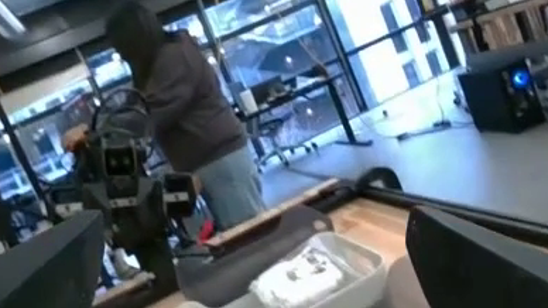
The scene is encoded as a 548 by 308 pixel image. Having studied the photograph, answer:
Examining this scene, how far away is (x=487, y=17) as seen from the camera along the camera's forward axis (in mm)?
3818

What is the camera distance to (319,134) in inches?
190.68

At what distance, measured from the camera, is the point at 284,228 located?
0.640 metres

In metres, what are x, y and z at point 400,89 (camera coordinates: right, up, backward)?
(1.298, 0.668, -4.984)

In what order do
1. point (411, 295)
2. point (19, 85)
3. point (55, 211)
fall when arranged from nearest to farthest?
point (411, 295) < point (55, 211) < point (19, 85)

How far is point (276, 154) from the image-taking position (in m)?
4.739

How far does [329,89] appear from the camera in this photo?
188.19 inches

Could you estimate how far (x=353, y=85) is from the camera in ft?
15.960

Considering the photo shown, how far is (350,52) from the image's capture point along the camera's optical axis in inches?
189.69

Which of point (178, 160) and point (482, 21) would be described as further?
point (482, 21)

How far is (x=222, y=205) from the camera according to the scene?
6.305 feet

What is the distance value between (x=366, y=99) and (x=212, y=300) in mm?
4571

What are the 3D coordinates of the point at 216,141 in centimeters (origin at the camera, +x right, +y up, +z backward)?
(-23.5, 4.8, -185.6)

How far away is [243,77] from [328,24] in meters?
1.015

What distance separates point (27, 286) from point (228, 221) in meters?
1.894

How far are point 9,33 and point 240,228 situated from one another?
385.1 centimetres

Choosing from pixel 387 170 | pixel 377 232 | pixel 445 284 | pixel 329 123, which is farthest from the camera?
pixel 329 123

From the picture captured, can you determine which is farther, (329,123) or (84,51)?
(329,123)

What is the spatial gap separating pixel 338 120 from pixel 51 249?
15.866 feet

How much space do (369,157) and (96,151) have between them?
4.029 meters

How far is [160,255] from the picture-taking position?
74.5cm

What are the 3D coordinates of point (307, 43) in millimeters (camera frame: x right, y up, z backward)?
(318, 1108, -4695)

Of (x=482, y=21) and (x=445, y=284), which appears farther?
(x=482, y=21)
